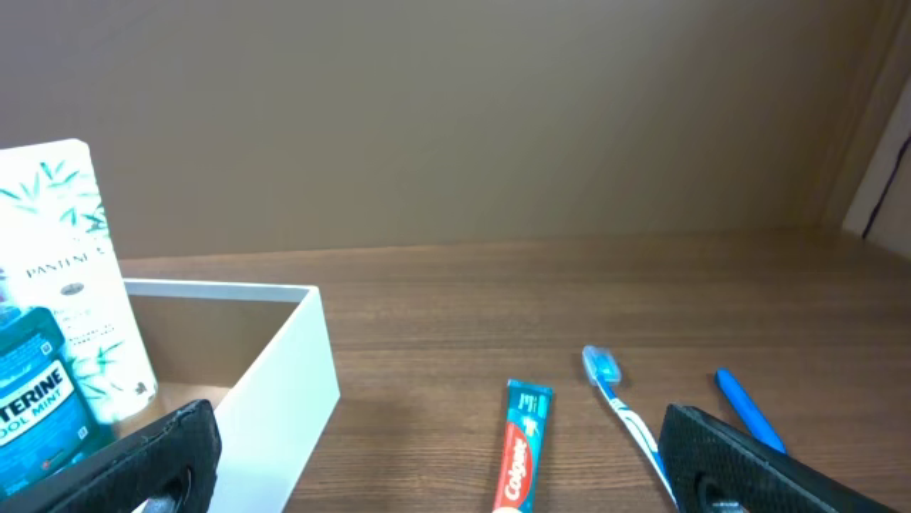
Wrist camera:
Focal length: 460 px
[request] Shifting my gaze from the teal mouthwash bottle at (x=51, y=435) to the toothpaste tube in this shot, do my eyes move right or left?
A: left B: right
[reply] B
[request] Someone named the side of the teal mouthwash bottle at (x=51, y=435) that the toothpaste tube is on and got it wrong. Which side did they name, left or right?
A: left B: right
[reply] A
